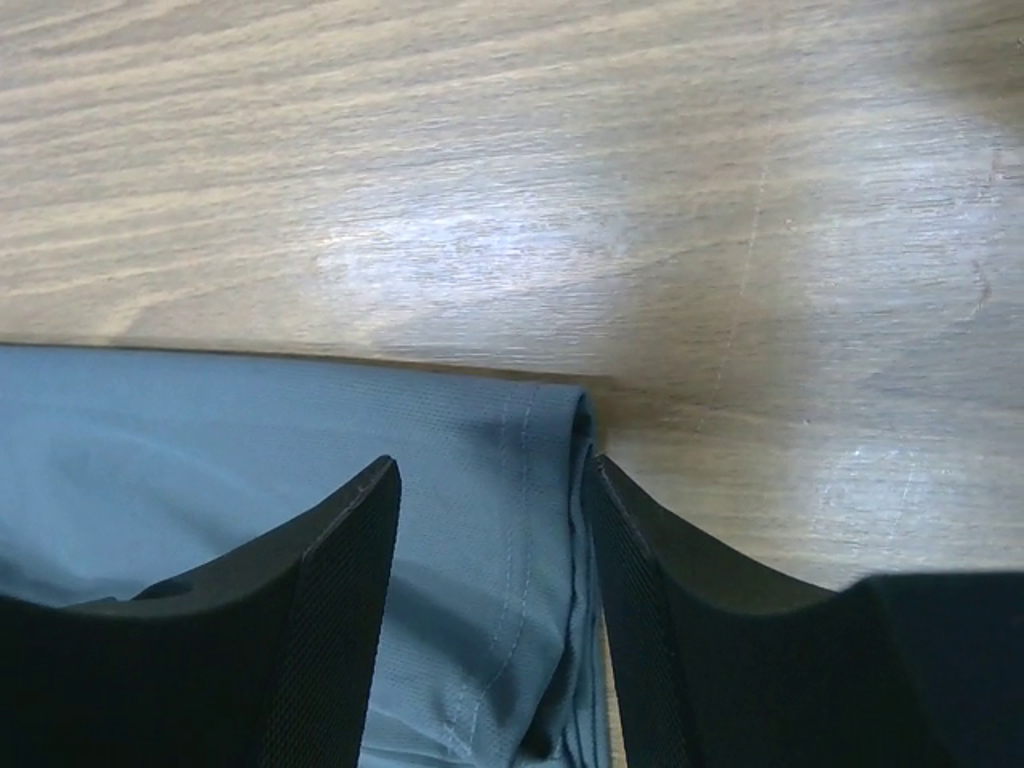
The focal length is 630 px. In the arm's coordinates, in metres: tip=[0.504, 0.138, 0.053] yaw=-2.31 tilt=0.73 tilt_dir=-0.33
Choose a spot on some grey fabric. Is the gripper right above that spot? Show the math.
Grey fabric: at (148, 463)
Spot straight below the gripper: (528, 437)
Gap right in the picture ≈ -0.149 m
Gap up in the picture ≈ -0.024 m
Picture right, in the arm's axes = (cos(yaw), sin(yaw)) = (cos(-2.31), sin(-2.31)) = (-0.674, -0.739)
Picture up, in the arm's axes = (-sin(yaw), cos(yaw)) = (0.739, -0.674)
Move = gap right × picture right + gap up × picture up = -0.149 × (-0.674, -0.739) + (-0.024) × (0.739, -0.674) = (0.083, 0.126) m
New position = tip + move = (0.504, 0.138) + (0.083, 0.126) = (0.587, 0.264) m
Distance to move = √(0.083² + 0.126²) = 0.151 m
Lined up (within 0.02 m)? 0.151 ≥ 0.02, so no
